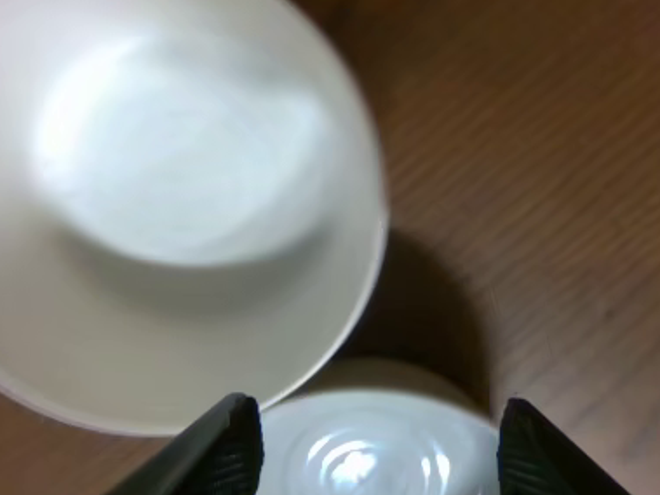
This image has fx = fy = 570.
Query: Camera view: the white bowl at pixel <127, 194> left or right of the gripper?
Result: Left.
Query: What distance along the pointing axis separates the jaws from the white bowl at pixel <127, 194>?
Result: 3.8 inches.
